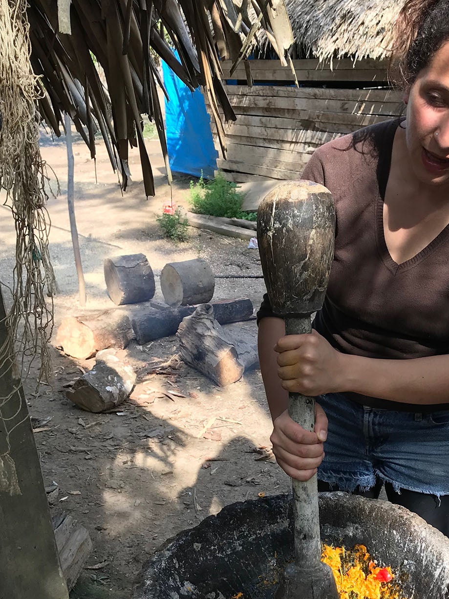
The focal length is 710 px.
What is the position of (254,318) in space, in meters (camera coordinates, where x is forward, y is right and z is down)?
(6.06, 0.26, 0.17)

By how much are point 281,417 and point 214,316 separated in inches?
161

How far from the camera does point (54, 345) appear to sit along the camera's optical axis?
552cm

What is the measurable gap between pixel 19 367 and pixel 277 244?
0.59 meters

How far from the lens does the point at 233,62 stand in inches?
72.2

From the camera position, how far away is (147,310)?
5733 millimetres

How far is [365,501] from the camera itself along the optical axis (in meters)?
1.68

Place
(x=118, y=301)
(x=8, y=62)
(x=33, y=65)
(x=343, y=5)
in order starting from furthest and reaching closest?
(x=343, y=5)
(x=118, y=301)
(x=33, y=65)
(x=8, y=62)

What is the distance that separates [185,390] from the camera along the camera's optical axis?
4898mm

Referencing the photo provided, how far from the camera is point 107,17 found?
1.59m

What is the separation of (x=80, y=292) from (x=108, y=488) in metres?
2.79

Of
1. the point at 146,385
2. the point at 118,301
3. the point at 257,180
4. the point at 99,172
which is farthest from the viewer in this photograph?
the point at 99,172

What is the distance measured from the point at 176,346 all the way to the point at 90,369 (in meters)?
0.73

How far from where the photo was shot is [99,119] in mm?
1985

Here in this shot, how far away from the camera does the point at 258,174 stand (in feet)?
32.5

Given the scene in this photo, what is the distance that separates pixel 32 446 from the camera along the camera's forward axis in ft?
4.88

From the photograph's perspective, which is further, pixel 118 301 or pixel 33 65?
pixel 118 301

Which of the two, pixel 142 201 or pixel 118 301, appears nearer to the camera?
pixel 118 301

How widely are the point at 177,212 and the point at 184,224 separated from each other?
9.5 inches

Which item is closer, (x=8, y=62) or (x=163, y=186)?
(x=8, y=62)

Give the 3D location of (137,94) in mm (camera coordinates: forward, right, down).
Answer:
(1815, -211, -499)

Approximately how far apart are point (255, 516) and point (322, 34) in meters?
6.71

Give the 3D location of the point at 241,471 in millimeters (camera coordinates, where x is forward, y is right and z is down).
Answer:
(3955, 96, 973)
